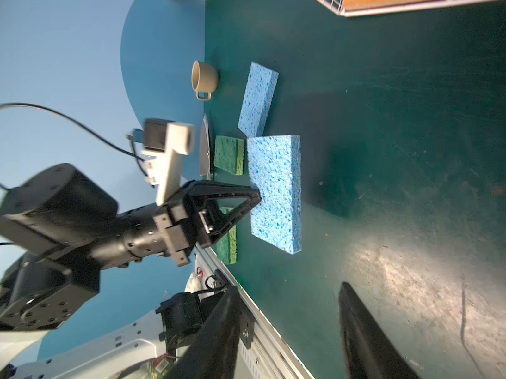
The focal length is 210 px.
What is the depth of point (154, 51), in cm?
59.6
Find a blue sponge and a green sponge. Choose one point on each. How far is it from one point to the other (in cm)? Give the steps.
Blue sponge: pixel (273, 153), depth ≈ 23.3 cm
Green sponge: pixel (229, 153), depth ≈ 46.6 cm
Offset in the image plane ≈ 11.0 cm
Depth offset = 46.6 - 23.3 = 23.3 cm
Distance = √(offset in the image plane² + depth offset²) = √(11.0² + 23.3²) = 25.8 cm
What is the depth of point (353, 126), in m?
0.245
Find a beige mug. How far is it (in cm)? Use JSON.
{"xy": [206, 78], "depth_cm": 51.8}
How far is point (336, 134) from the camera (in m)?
0.263
